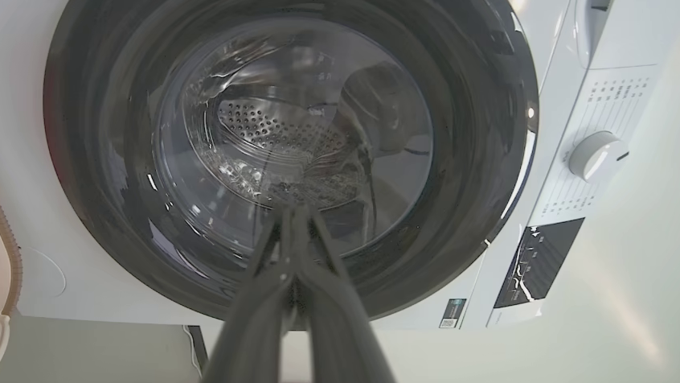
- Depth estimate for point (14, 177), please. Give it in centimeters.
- 46.9 cm
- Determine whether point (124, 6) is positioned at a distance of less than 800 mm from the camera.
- yes
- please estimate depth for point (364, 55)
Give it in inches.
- 16.5 in
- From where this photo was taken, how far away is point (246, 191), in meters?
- 0.526 m
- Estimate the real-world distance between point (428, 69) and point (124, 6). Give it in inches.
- 11.8 in
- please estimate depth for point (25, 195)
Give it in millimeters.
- 484 mm
